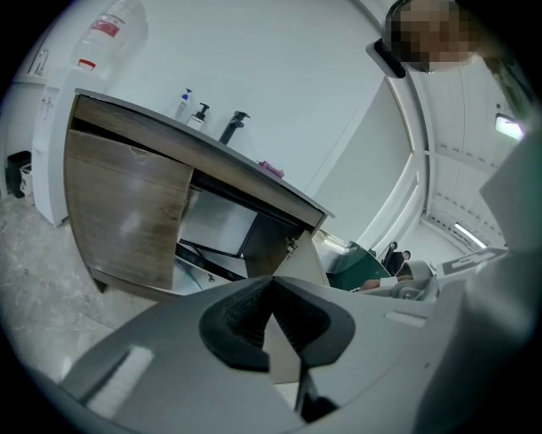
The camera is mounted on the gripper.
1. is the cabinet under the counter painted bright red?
no, the cabinet has a brownish wood-look finish.
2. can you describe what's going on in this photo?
it's a tilted, wide-angle view of a bright indoor space with a wood-look sink cabinet against a white wall. the cabinet is partly open, and there are pump bottles and a tap on top. black gripper fingers show at the bottom, and a person with a blurred face is at the top right.
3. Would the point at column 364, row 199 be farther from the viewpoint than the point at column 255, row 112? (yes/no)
yes
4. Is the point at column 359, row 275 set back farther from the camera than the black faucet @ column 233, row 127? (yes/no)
yes
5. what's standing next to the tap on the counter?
a couple of pump bottles are standing next to the tap.
